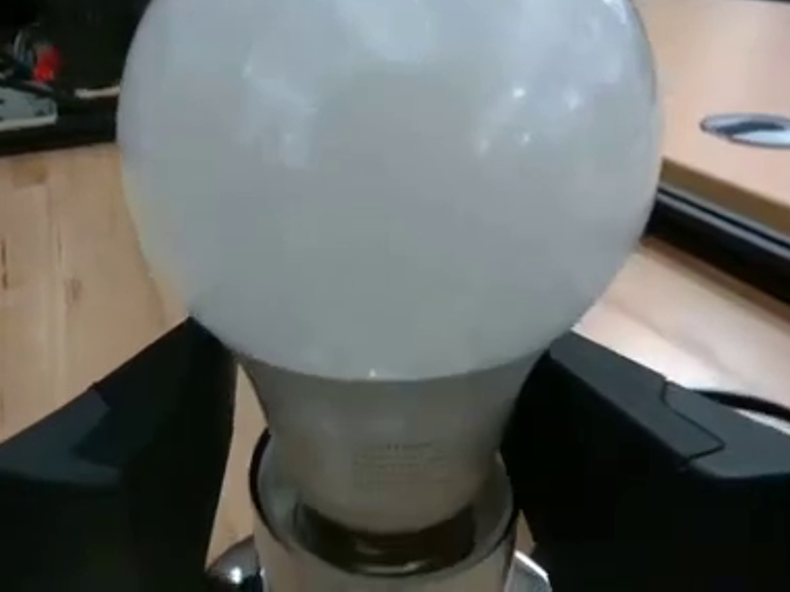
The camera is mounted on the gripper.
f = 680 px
Estimate the vertical offset, in the gripper's frame, from the end-effector axis to the bulb at (x=389, y=125). I need it in cm. Answer in a sentence.
Answer: The TCP, moving up or down in the tool frame to center on the bulb at (x=389, y=125), needs to go 4.3 centimetres up.
